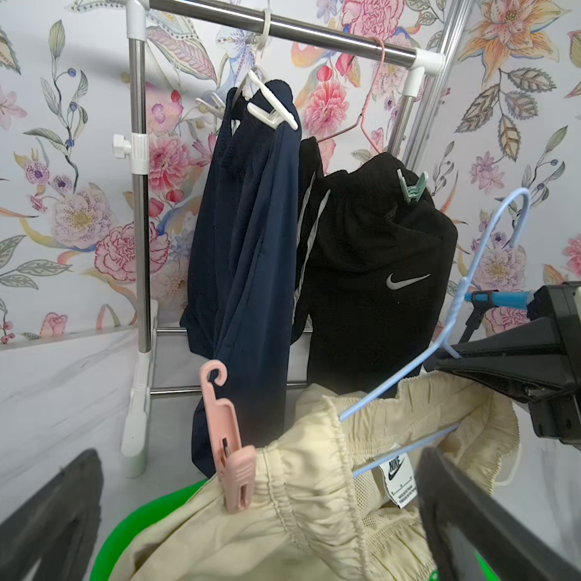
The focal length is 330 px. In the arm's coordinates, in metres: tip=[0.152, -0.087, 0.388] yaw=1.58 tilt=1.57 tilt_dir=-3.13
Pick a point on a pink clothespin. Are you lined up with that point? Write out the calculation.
Pink clothespin: at (227, 443)
Spot straight below the gripper: below the picture
Offset right in the picture: about -0.007 m
Offset up in the picture: about 0.063 m
Picture right, in the arm's axes = (cos(yaw), sin(yaw)) = (cos(1.58), sin(1.58)) = (-0.009, 1.000)
Picture up, in the arm's axes = (-sin(yaw), cos(yaw)) = (-1.000, -0.009)
Move = offset right * picture right + offset up * picture up = -0.007 * (-0.009, 1.000) + 0.063 * (-1.000, -0.009) = (-0.063, -0.008) m
Goal = tip + move = (0.152, -0.087) + (-0.063, -0.008) = (0.089, -0.095) m
Distance to move = sqrt((-0.063)^2 + (-0.008)^2) = 0.064 m
Lined up (within 0.02 m)? 0.064 >= 0.02, so no
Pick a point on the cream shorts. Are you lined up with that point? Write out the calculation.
Cream shorts: at (304, 512)
Spot straight below the gripper: below the picture
Offset right in the picture: about 0.041 m
Offset up in the picture: about 0.049 m
Picture right, in the arm's axes = (cos(yaw), sin(yaw)) = (cos(1.58), sin(1.58)) = (-0.009, 1.000)
Picture up, in the arm's axes = (-sin(yaw), cos(yaw)) = (-1.000, -0.009)
Move = offset right * picture right + offset up * picture up = 0.041 * (-0.009, 1.000) + 0.049 * (-1.000, -0.009) = (-0.049, 0.041) m
Goal = tip + move = (0.152, -0.087) + (-0.049, 0.041) = (0.103, -0.046) m
Distance to move = sqrt((-0.049)^2 + 0.041^2) = 0.064 m
Lined up (within 0.02 m)? 0.064 >= 0.02, so no
